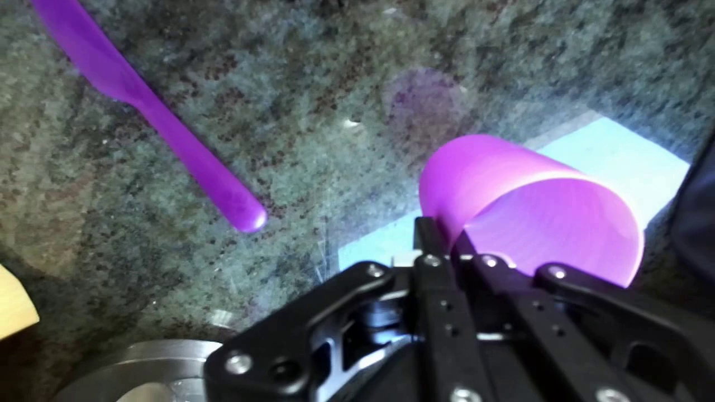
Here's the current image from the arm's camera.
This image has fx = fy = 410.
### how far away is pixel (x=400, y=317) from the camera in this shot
124 millimeters

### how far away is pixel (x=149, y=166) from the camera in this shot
227 millimeters

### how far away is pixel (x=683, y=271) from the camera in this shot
299 millimeters

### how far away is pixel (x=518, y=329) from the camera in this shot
93 millimeters

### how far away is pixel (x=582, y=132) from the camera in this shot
243 millimeters

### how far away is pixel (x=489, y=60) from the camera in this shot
218 millimeters

